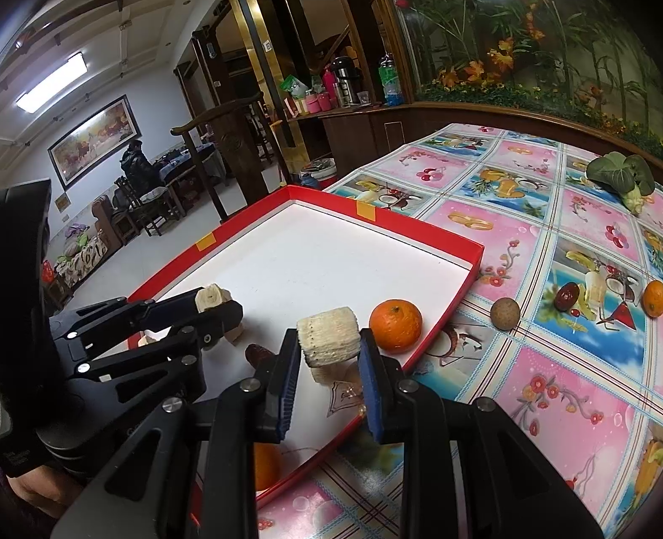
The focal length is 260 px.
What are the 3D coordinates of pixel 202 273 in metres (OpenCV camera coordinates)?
(-0.147, 0.004, 0.271)

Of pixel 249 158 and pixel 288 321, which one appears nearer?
pixel 288 321

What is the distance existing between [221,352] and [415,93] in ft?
5.011

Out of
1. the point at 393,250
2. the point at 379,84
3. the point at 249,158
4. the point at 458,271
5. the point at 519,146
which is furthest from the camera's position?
the point at 379,84

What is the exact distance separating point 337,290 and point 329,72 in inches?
76.79

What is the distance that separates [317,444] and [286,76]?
2.200 metres

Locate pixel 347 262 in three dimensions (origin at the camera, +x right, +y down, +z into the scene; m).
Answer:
(0.014, -0.006, 0.232)

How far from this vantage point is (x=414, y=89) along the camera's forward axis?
3.732 ft

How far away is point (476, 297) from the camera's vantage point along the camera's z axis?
17.6 centimetres

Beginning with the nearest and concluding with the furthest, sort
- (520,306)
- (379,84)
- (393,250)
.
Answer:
(520,306), (393,250), (379,84)

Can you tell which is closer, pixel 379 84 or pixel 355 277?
pixel 355 277

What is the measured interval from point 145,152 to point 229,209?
2772 mm

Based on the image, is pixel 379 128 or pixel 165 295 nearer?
pixel 165 295

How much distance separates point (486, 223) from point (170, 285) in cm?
36.2

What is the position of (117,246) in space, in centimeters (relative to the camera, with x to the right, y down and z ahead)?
(-327.3, -35.7, 297.9)

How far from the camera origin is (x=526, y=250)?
195mm

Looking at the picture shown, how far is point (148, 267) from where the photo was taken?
2205 mm

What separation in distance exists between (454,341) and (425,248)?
0.092 metres

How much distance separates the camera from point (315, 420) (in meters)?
0.134

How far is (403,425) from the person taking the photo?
6.4cm

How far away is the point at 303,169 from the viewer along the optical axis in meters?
1.865

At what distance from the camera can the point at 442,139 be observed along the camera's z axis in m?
0.455

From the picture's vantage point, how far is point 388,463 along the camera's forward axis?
4.26 inches
